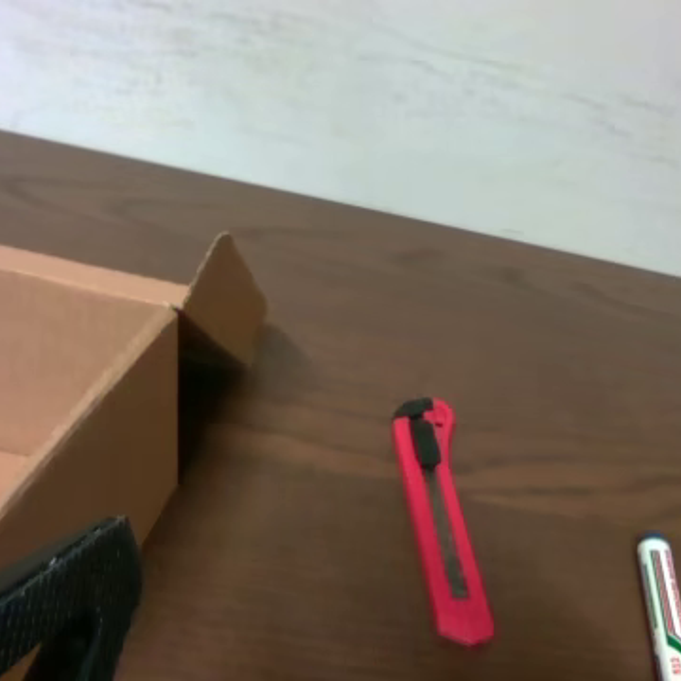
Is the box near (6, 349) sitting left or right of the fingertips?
left
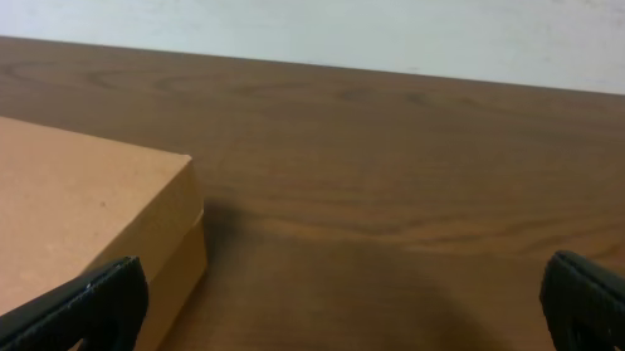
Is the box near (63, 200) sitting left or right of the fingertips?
left
